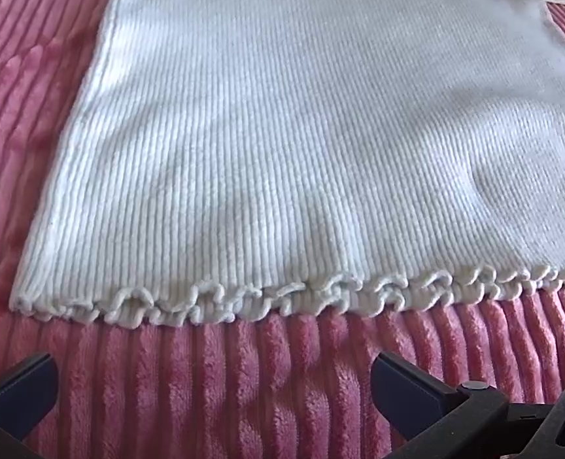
Can you estimate how far the point at (166, 114) is from the point at (333, 313)? (Unit: centimeters)
=> 14.7 cm.
How far back from the lens is the point at (241, 102)? (Unit: centimeters)
=> 28.8 cm.
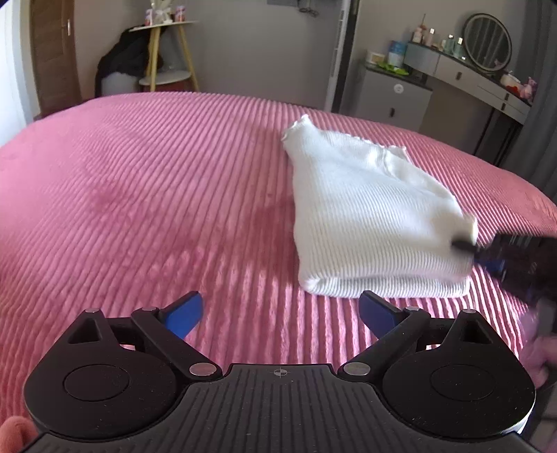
Can you estimate how far the point at (428, 31) is from the point at (185, 65)? (Unit: centimeters)
=> 172.8 cm.
How far back from the lens is the point at (90, 43)? (Unit: centimeters)
=> 147.2 cm.
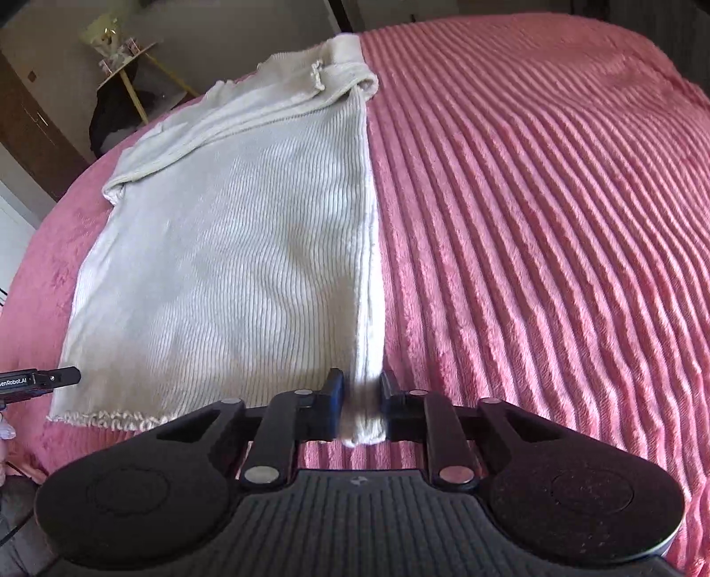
Can you estimate how far the point at (565, 340) is from the point at (119, 368)? (Unit: centimeters)
=> 28.9 cm.
How far back from the lens is the point at (119, 368)? (Unit: centimeters)
=> 19.8 cm.
